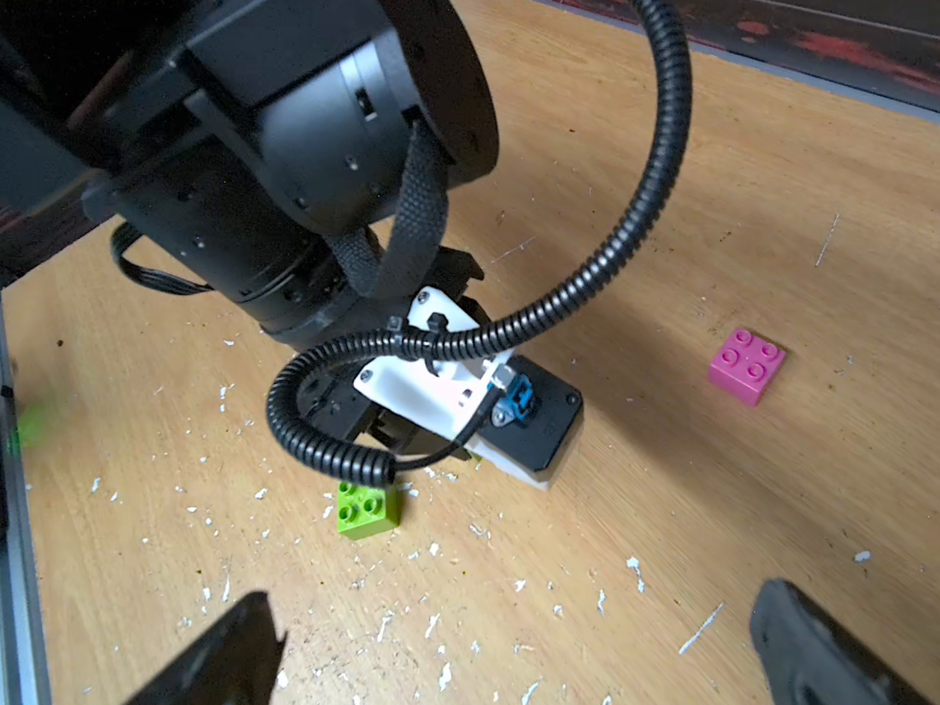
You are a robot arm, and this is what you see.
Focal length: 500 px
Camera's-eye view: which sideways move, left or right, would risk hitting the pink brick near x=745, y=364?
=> right
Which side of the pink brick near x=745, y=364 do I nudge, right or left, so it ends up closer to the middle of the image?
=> right
